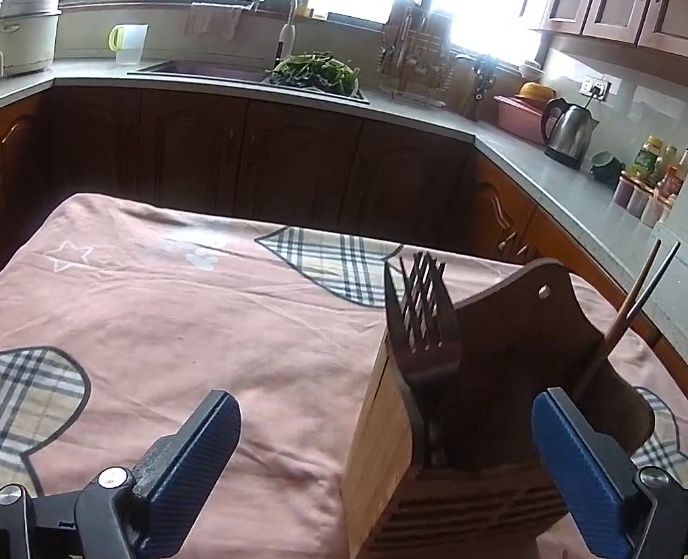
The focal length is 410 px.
- Find the distance between the pink cloth near [148, 310] and the spot at pixel [399, 354]. Roughly is fine.
- Approx. 0.28 meters.
- Estimate the camera's range to the spot at pixel [677, 142]. Roughly is fine.
- Approx. 0.93 meters.
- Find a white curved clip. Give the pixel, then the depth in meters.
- Can't see any white curved clip.
- Depth to the spot at pixel [401, 476], please. Roughly is fine.
- Approx. 0.15 meters.
- Depth estimate for the wooden utensil holder near [437, 445], please. Roughly is fine.
- Approx. 0.16 meters.
